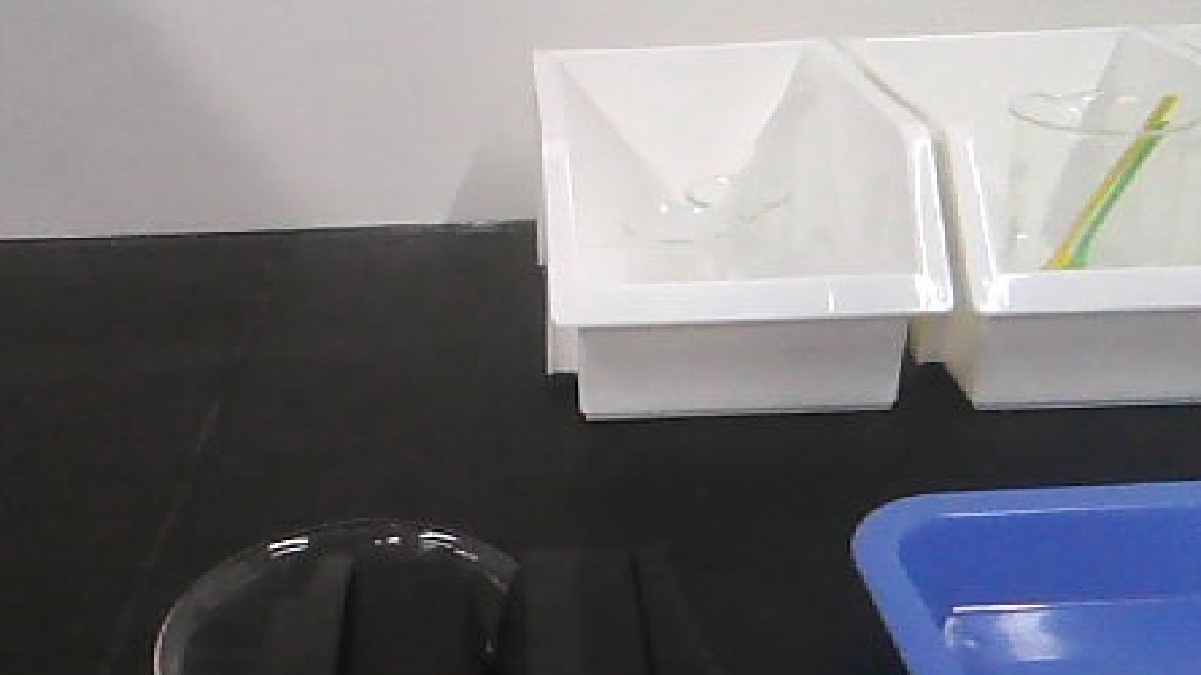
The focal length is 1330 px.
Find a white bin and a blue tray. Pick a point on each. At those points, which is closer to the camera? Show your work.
White bin: at (740, 220), depth ≈ 68.6 cm
Blue tray: at (1148, 662), depth ≈ 39.1 cm
Compare the depths: 39.1 < 68.6
Closer: blue tray
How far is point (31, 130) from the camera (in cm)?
78.1
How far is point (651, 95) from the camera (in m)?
0.701
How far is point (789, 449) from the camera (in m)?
0.519
